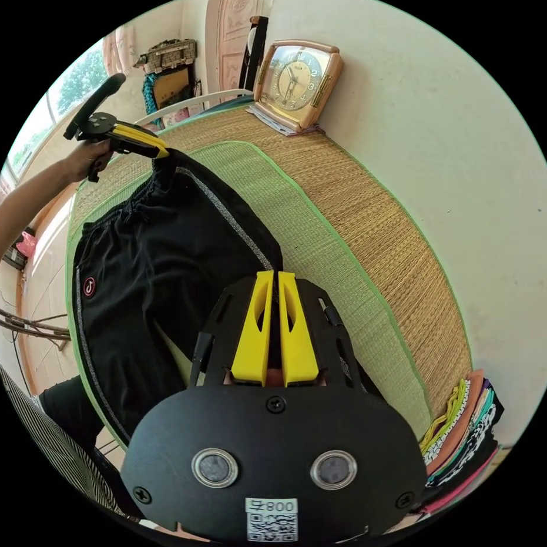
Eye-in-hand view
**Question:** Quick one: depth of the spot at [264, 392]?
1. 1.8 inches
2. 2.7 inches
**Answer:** 1.

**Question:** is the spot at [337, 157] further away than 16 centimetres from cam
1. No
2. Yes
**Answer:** 2.

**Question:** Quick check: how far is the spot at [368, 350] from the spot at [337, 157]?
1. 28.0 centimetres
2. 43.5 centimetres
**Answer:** 2.

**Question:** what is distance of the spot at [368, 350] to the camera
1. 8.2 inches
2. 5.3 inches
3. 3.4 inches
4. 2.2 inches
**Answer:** 1.

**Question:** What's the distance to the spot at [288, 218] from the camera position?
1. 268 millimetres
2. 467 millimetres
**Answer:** 1.

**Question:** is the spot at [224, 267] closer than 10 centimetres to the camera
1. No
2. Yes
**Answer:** 1.

